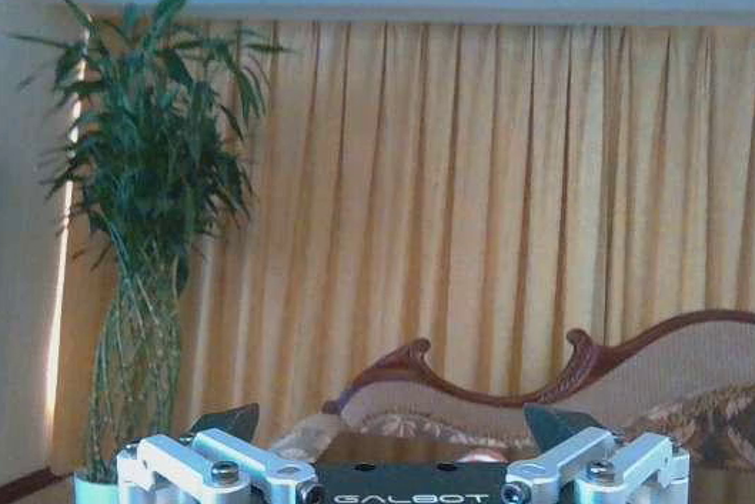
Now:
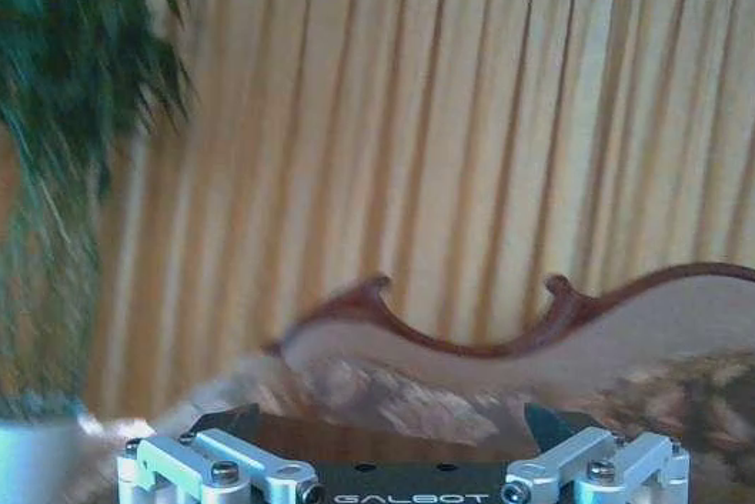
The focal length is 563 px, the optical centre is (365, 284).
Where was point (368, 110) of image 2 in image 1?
[400, 198]
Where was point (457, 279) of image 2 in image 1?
[489, 340]
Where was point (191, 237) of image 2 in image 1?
[252, 317]
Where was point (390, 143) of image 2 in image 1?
[421, 224]
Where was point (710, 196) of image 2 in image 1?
[714, 251]
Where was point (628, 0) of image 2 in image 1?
[618, 90]
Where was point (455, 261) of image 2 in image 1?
[487, 324]
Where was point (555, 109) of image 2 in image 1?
[564, 185]
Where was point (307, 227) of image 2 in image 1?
[352, 302]
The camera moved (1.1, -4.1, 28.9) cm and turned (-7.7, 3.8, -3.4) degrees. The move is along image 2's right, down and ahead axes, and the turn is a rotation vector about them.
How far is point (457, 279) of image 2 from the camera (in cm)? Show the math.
Same point in image 1: (489, 340)
Lens distortion: small
Without the rotation = (489, 340) rotated by (7.7, -3.8, 3.4) degrees = (449, 270)
Shift in y = 270 - 279 = -9 px, too small to triangulate
Estimated depth: about 228.9 cm
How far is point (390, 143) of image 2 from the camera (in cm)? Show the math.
Same point in image 1: (421, 224)
Lens distortion: small
Without the rotation = (421, 224) rotated by (7.7, -3.8, 3.4) degrees = (390, 149)
Shift in y = 149 - 143 = 6 px, too small to triangulate
Estimated depth: about 225.9 cm
